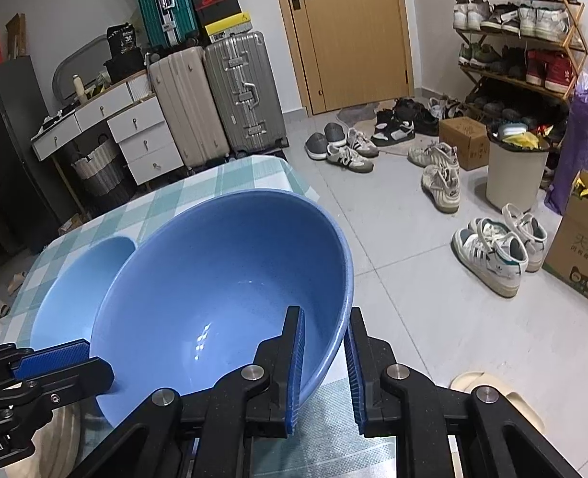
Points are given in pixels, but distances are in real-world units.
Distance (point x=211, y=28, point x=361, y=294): 175 cm
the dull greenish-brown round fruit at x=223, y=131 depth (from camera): No dull greenish-brown round fruit in view
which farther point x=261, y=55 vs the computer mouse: No computer mouse in this image
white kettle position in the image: No white kettle in this image
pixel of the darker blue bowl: x=222, y=291
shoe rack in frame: YES
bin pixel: x=517, y=171
